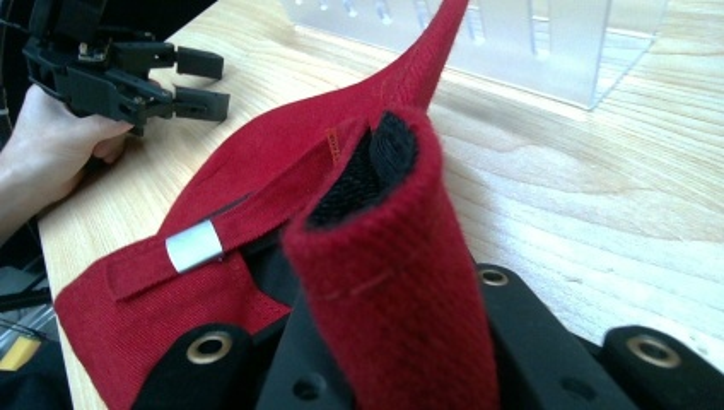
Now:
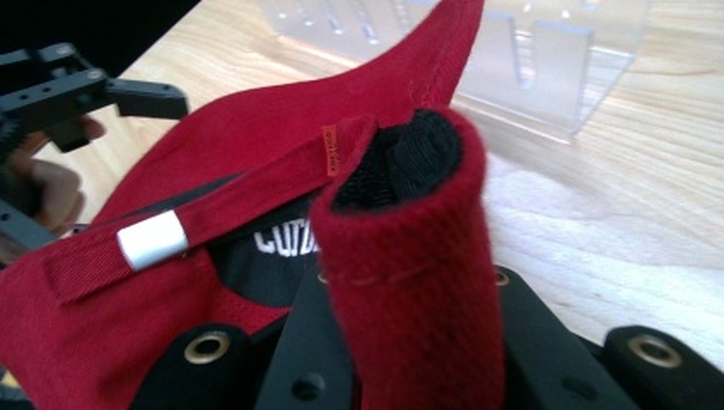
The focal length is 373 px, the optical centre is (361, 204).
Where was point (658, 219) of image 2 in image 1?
[679, 193]
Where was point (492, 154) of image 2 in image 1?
[502, 131]
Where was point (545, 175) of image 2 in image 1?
[558, 150]
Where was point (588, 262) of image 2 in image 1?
[602, 235]
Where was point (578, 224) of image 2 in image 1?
[592, 198]
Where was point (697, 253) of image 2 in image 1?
[723, 228]
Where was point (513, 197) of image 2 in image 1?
[525, 172]
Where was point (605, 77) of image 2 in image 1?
[623, 58]
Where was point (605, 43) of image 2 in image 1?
[624, 26]
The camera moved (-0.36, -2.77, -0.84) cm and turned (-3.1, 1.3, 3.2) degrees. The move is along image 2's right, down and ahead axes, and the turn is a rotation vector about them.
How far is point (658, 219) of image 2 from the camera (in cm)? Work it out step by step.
In image 1: (679, 193)
Lens distortion: small
Corrected for the turn = (679, 193) rotated by (3.1, -1.3, -3.2) degrees = (664, 156)
Disparity in y = 156 - 219 = -63 px
Pixels from centre = 156 - 204 = -48 px
Depth = (focal length × move down - pixels from centre × move ahead) / disparity = (373 × (-2.77) - (-48) × (-0.84)) / (-63) = (-1033.21 - 40.32) / (-63) = -1073.53 / (-63) = 17.0 cm
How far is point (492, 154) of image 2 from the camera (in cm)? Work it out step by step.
In image 1: (502, 131)
Lens distortion: small
Corrected for the turn = (502, 131) rotated by (3.1, -1.3, -3.2) degrees = (489, 103)
Disparity in y = 103 - 154 = -51 px
Pixels from centre = 103 - 204 = -101 px
Depth = (focal length × move down - pixels from centre × move ahead) / disparity = (373 × (-2.77) - (-101) × (-0.84)) / (-51) = (-1033.21 - 84.84) / (-51) = -1118.05 / (-51) = 21.9 cm
